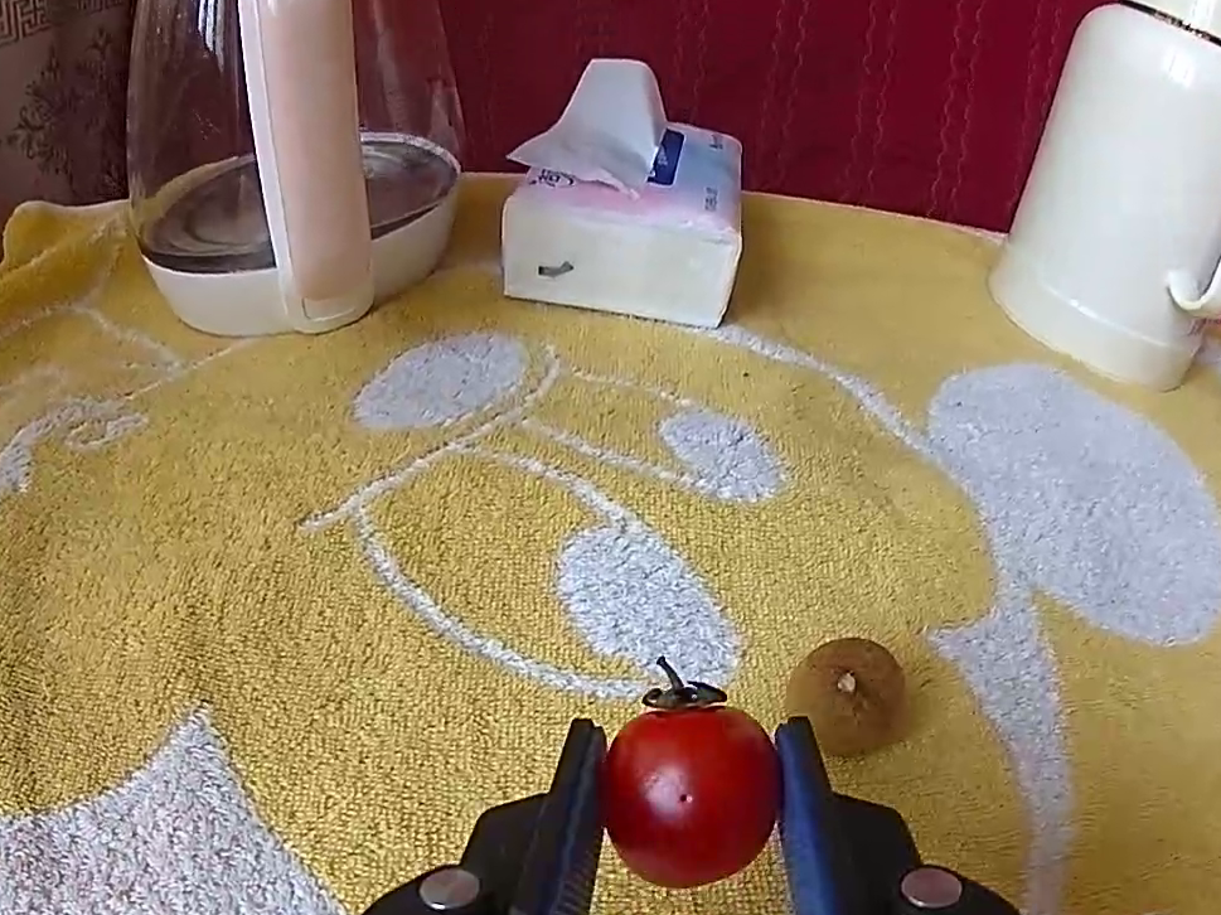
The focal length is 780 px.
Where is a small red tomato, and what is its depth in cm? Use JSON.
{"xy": [693, 778], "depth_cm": 10.6}
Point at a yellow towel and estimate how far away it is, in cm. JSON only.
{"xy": [126, 624], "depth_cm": 16.0}
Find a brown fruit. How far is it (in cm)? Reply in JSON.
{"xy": [847, 687], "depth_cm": 16.1}
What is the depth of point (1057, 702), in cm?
19.1
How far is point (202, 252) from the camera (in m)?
0.242
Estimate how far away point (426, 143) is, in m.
0.284
